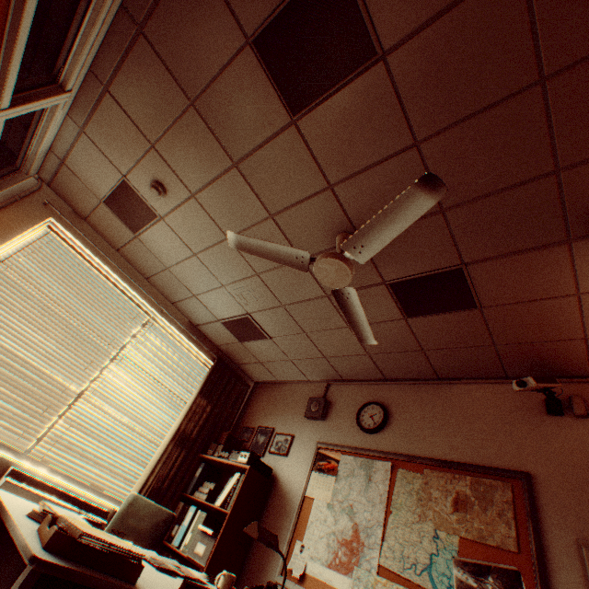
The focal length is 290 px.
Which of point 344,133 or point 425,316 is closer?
point 344,133

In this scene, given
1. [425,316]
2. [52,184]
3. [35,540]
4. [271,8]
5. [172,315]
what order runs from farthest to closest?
[172,315]
[52,184]
[425,316]
[271,8]
[35,540]

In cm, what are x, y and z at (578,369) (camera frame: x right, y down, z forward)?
(268, 71, 278)

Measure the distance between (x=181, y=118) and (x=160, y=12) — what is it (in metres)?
0.64

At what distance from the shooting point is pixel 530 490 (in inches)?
96.8

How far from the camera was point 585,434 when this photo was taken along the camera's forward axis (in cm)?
254

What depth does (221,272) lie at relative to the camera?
372 centimetres

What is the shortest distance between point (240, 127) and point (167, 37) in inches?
28.7

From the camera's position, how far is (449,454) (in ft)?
9.85

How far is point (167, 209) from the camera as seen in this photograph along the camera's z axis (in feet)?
10.7

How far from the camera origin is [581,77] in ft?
4.97

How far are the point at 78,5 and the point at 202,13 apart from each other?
1.04 m

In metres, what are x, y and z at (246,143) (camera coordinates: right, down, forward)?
(-0.40, -1.24, 2.41)

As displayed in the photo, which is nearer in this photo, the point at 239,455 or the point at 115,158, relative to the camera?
the point at 115,158

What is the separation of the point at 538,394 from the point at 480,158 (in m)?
2.48

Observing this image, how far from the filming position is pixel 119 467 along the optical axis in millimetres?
3898

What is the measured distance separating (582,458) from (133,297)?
536 cm

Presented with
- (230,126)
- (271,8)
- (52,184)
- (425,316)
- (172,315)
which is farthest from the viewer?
(172,315)

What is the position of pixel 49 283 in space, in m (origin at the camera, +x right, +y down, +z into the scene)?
(-3.09, -0.13, 3.71)

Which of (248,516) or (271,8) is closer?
(271,8)

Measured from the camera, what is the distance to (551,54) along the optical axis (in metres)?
1.50

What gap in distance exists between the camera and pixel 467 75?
1.66 metres

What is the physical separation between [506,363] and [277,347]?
9.37 feet
